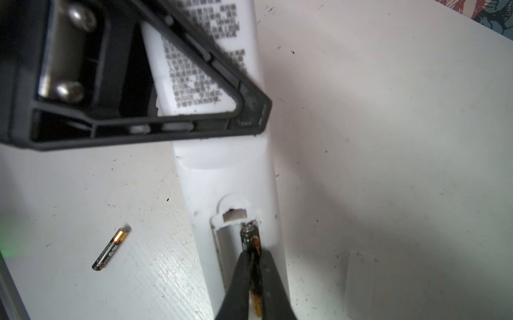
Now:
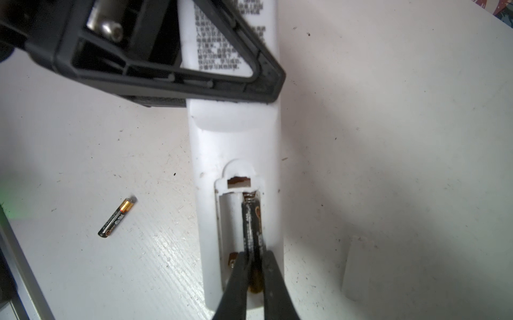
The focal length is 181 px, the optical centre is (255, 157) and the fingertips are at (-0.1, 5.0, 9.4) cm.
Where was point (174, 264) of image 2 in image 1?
[170, 294]
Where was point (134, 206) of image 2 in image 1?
[128, 235]
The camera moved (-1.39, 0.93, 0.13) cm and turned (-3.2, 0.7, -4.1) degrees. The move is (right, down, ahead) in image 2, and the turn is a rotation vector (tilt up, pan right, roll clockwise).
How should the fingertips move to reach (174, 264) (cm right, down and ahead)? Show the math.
Match in image 1: (170, 294)
Lens distortion: small
Without the rotation = (170, 294) rotated by (3.2, -0.7, 4.1) degrees = (162, 273)
Parallax in x = 162 - 174 = -12 px
Pixels from centre = 162 - 255 = -93 px
Depth = (focal length × move right - pixels from centre × move ahead) / parallax = (181 × (-1.39) - (-93) × 0.13) / (-12) = (-251.59 - (-12.09)) / (-12) = -239.5 / (-12) = 20.0 cm
Right of the camera ≈ -9.0 cm
Down from the camera ≈ 11.2 cm
From the fingertips = (right, down, depth) - fingertips = (-9.0, 11.2, 20.0) - (-0.1, 5.0, 9.4) = (-8.9, 6.2, 10.6) cm
Would the fingertips close on that exact spot? no
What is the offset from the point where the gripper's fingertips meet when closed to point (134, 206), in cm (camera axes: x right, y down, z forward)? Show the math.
Match in image 1: (128, 235)
Lens distortion: small
Without the rotation = (128, 235) rotated by (3.2, -0.7, 4.1) degrees = (123, 215)
Parallax in x = 123 - 134 = -11 px
Pixels from centre = 123 - 255 = -132 px
Depth = (focal length × move right - pixels from centre × move ahead) / parallax = (181 × (-1.39) - (-132) × 0.13) / (-11) = (-251.59 - (-17.16)) / (-11) = -234.43 / (-11) = 21.3 cm
Right of the camera ≈ -14.4 cm
Down from the camera ≈ 5.5 cm
From the fingertips = (right, down, depth) - fingertips = (-14.4, 5.5, 21.3) - (-0.1, 5.0, 9.4) = (-14.3, 0.5, 11.9) cm
Would the fingertips close on that exact spot? no
